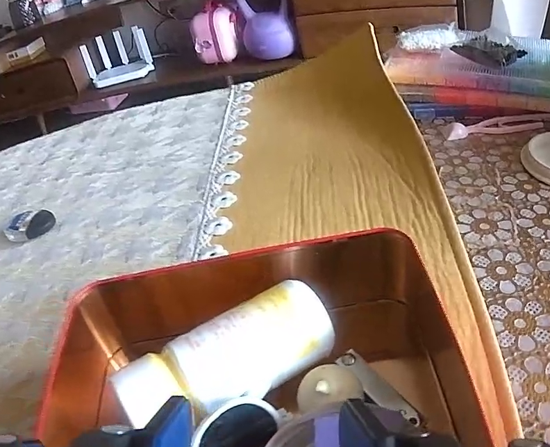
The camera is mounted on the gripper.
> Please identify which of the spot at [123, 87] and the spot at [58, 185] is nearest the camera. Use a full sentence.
Of the spot at [58, 185] and the spot at [123, 87], the one nearer the lens is the spot at [58, 185].
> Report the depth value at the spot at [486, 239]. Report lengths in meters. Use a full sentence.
The distance from the camera to the spot at [486, 239] is 0.338 m.
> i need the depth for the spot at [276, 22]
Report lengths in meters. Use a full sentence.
The spot at [276, 22] is at a depth of 1.570 m.
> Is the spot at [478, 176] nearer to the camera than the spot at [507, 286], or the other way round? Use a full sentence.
Of the spot at [507, 286] and the spot at [478, 176], the lower depth value goes to the spot at [507, 286].
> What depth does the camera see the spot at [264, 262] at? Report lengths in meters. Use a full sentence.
The camera depth at the spot at [264, 262] is 0.269 m.
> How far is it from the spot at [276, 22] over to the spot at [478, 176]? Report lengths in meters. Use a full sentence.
Measured in 3D, the distance from the spot at [276, 22] to the spot at [478, 176] is 1.327 m.
